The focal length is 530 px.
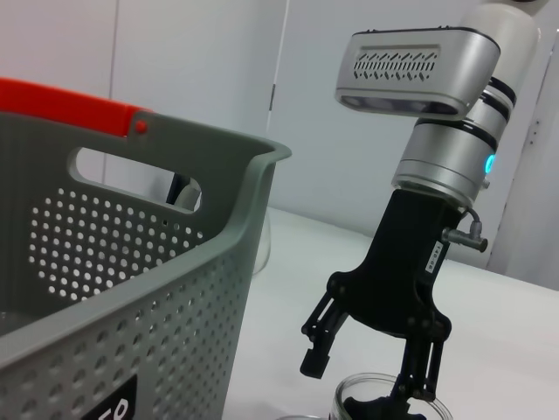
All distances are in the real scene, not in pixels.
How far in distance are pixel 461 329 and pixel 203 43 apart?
18.45 inches

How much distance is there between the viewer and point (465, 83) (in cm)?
27.8

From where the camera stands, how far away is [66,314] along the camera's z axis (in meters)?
0.160

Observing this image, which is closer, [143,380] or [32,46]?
[143,380]

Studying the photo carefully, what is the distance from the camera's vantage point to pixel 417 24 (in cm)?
80.3

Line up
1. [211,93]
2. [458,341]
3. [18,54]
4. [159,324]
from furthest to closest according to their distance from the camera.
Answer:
[211,93] → [458,341] → [18,54] → [159,324]

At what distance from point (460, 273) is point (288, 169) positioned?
0.329m

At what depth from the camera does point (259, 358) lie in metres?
0.457

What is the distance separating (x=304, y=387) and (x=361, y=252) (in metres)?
0.378

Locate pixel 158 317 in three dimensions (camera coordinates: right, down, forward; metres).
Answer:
(-0.046, 0.042, 0.214)

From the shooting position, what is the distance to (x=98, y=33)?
20.05 inches

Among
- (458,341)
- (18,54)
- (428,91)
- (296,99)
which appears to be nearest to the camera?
(428,91)

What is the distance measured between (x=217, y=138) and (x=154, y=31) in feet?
0.982

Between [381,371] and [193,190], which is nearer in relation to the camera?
[381,371]

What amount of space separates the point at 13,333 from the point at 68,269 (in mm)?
285

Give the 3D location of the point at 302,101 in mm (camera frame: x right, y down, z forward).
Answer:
(47, -187, 883)

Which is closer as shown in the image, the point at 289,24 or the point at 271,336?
the point at 271,336

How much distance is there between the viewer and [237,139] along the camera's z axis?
341 millimetres

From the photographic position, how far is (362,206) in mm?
892

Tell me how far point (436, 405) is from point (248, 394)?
0.154 metres

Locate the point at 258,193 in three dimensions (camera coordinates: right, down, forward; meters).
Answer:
(-0.008, -0.010, 0.267)

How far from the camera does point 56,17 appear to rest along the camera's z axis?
45.8 centimetres

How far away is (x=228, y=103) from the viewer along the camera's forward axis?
0.805 meters
